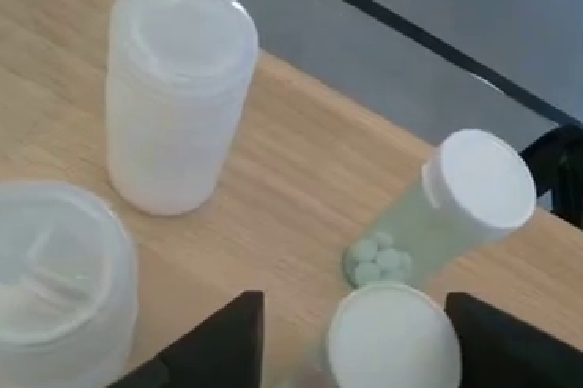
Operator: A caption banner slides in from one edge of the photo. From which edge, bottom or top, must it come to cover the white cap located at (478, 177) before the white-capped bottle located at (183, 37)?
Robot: bottom
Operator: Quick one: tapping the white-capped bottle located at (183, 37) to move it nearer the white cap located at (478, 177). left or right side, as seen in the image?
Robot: left
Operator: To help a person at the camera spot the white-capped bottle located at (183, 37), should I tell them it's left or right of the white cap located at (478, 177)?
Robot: left
